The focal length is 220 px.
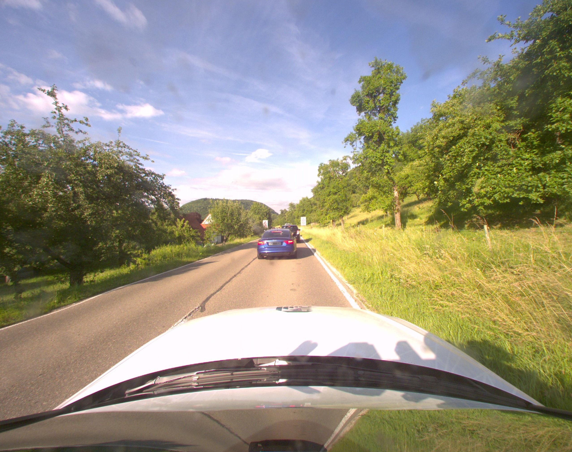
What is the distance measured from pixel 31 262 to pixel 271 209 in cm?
5537

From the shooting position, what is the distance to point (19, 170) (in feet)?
27.5

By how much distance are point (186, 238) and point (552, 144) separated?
96.5 ft

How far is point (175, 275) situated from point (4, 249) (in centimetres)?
580

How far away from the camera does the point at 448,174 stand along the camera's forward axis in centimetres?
732

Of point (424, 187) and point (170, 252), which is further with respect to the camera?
point (170, 252)

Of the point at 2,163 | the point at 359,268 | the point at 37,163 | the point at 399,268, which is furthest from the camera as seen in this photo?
the point at 2,163

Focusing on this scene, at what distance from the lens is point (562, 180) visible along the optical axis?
564 centimetres

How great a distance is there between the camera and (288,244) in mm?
9309

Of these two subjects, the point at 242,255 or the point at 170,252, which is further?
the point at 170,252

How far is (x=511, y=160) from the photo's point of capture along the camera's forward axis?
6625 mm

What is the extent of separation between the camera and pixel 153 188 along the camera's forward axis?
11.1m

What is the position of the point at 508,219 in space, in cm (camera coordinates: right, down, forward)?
(925, -28, 882)

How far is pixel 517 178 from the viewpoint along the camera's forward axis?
21.6ft

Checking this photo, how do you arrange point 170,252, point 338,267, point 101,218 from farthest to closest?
point 170,252
point 101,218
point 338,267

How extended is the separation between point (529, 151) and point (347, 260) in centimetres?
667

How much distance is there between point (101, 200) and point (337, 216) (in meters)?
20.2

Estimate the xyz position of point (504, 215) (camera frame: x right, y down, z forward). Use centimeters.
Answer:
(964, -45, 937)

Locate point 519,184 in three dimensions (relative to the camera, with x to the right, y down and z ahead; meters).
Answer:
(7.01, -1.23, 6.36)

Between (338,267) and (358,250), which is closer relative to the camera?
(338,267)

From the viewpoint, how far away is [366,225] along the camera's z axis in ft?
88.3

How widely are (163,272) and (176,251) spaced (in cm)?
1019

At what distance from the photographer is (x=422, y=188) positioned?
10.8 meters
